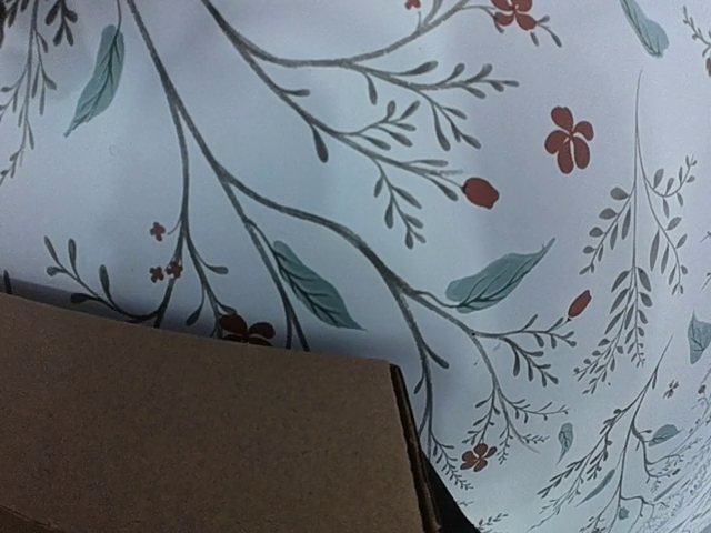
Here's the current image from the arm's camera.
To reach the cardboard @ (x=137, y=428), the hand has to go left.
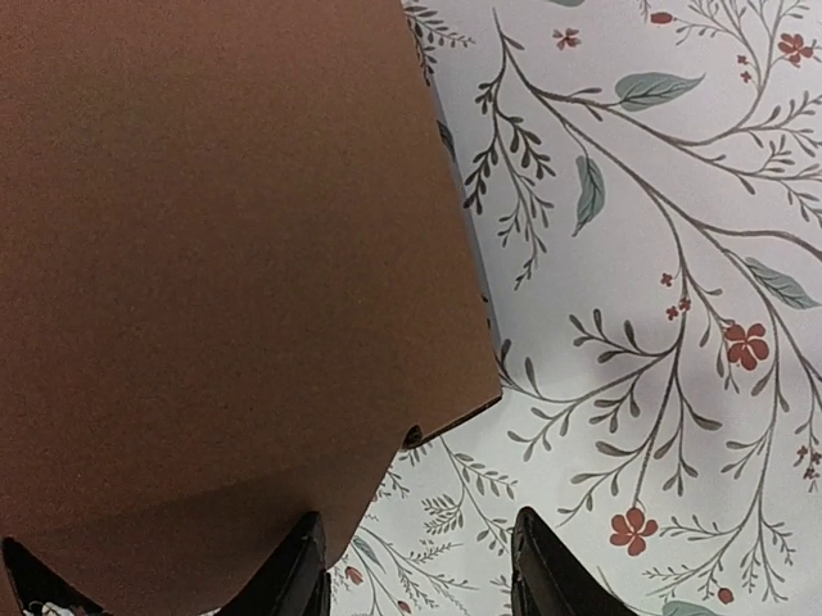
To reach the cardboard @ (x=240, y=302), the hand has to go left.
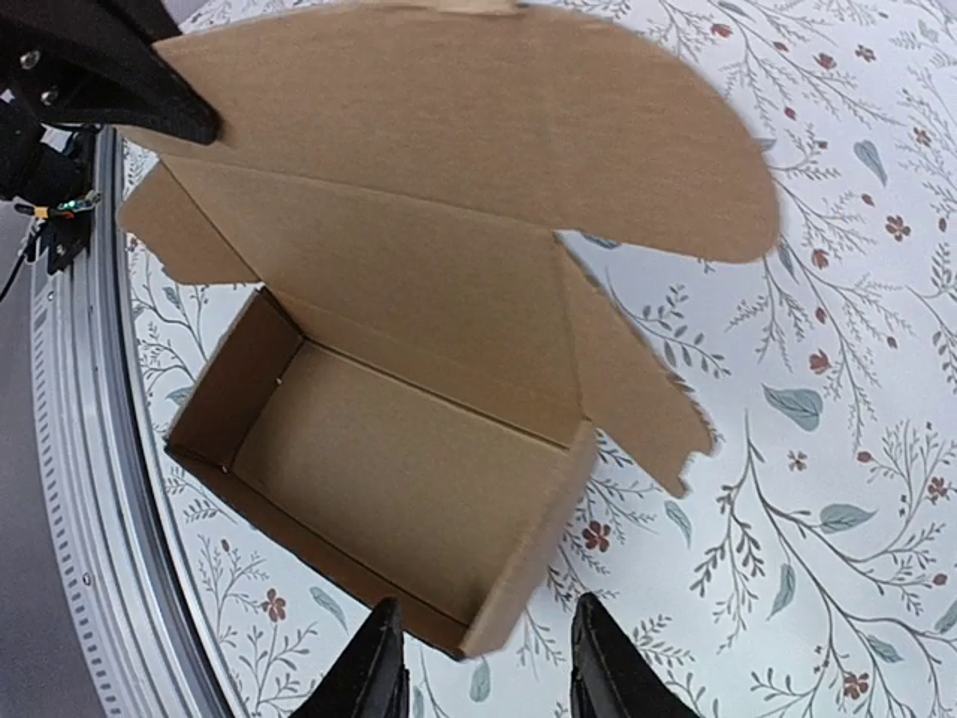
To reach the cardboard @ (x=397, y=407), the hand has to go left.
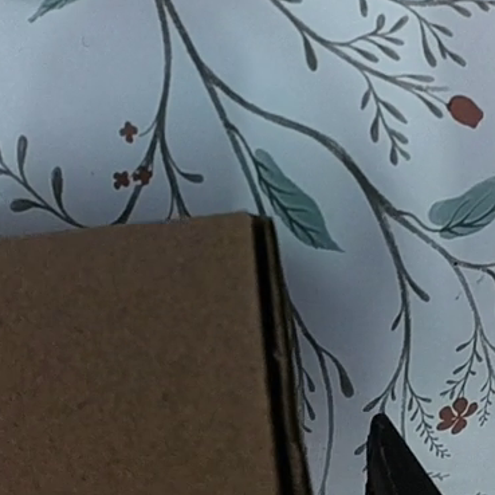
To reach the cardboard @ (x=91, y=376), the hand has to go left.
